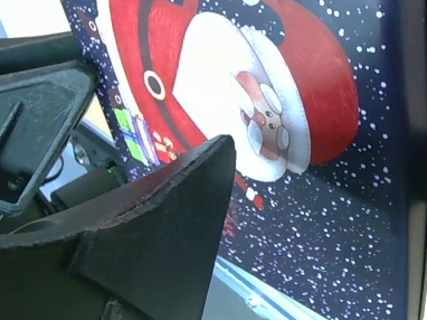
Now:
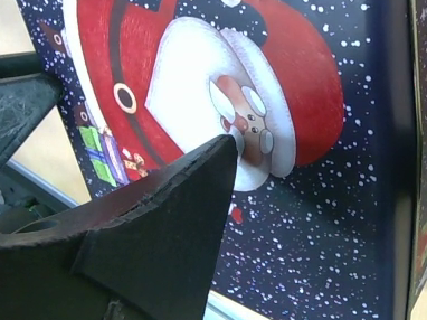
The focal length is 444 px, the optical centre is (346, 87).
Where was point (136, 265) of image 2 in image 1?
on the gripper
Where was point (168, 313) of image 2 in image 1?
on the gripper
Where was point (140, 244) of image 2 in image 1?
on the gripper
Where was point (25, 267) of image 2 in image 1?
on the gripper
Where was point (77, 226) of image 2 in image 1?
on the gripper
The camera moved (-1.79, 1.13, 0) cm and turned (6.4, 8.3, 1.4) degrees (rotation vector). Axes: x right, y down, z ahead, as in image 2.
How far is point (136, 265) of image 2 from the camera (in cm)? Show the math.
Same point in image 1: it moves with the camera, so can't triangulate
Depth ≈ 8.0 cm
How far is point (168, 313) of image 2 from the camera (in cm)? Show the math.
Same point in image 1: it moves with the camera, so can't triangulate
Depth ≈ 9.3 cm
